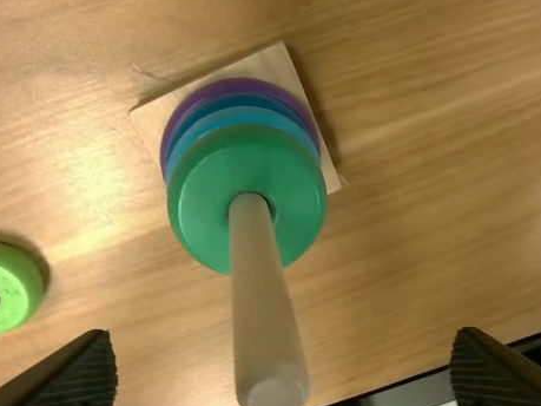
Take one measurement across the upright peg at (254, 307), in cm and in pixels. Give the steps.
Real size ≈ 1.4 cm
Endpoints: (232, 309), (292, 305)
Size in the image = √((292 − 232)² + (309 − 305)²) = 60 px
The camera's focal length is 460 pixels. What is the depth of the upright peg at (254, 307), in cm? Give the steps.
Depth = focal length × real size ÷ size in the image = 460 × 1.4 ÷ 60 = 10.7 cm
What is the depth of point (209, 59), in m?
0.239
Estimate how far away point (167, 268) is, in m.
0.280
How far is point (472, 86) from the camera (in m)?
0.261
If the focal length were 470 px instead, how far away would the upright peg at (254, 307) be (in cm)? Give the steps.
Depth = focal length × real size ÷ size in the image = 470 × 1.4 ÷ 60 = 11.0 cm
